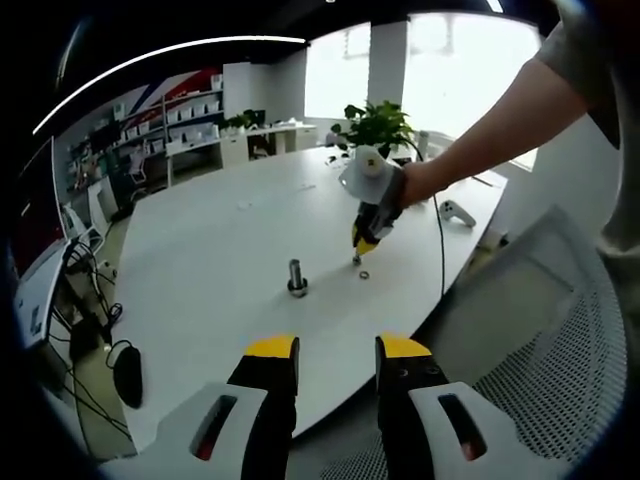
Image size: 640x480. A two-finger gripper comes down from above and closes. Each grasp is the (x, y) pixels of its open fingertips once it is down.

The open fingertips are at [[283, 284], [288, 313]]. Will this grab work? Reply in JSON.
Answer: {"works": false, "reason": "misses"}

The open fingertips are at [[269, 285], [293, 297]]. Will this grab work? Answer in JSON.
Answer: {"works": false, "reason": "misses"}

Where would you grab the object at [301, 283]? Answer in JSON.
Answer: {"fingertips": [[284, 281], [307, 272]]}

